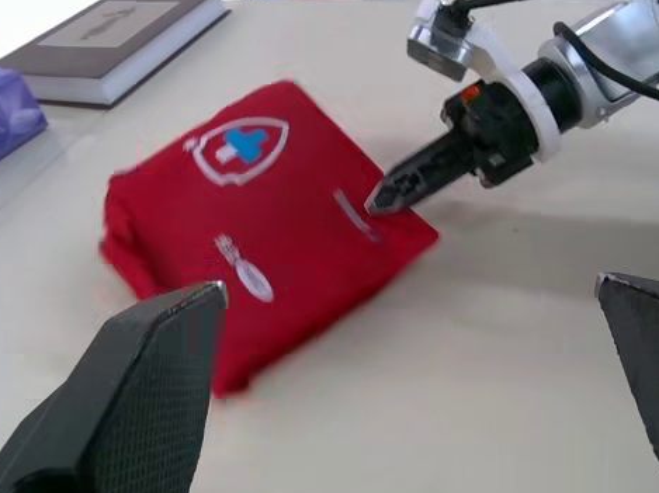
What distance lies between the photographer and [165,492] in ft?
0.25

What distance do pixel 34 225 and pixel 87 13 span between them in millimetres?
379

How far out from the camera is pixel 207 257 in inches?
12.76

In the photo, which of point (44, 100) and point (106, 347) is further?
point (44, 100)

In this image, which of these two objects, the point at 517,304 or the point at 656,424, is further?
the point at 517,304

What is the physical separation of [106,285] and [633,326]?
35.7cm

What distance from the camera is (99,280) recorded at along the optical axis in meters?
0.39

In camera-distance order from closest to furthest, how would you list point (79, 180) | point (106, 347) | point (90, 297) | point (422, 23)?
point (106, 347)
point (422, 23)
point (90, 297)
point (79, 180)

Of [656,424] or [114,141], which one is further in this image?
[114,141]

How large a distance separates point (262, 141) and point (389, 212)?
0.301ft

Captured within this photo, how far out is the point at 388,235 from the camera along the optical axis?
338mm

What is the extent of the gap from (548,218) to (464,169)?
3.19 inches

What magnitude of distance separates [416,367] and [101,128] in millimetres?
422

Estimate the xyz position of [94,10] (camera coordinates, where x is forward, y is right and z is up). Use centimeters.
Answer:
(70.5, -29.4, 29.7)

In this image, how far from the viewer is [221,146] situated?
1.141ft

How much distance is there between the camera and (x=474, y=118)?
0.989 ft

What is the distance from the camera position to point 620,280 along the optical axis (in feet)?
0.31

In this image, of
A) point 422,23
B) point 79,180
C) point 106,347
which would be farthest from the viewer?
point 79,180

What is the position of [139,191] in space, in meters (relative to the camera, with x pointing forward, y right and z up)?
(0.340, -0.114, 0.033)

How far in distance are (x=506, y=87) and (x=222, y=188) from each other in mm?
175

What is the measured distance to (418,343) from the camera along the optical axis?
1.010 ft

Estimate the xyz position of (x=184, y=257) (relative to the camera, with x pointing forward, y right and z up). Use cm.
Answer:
(32.5, -8.3, -0.6)

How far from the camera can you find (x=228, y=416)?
0.29 metres
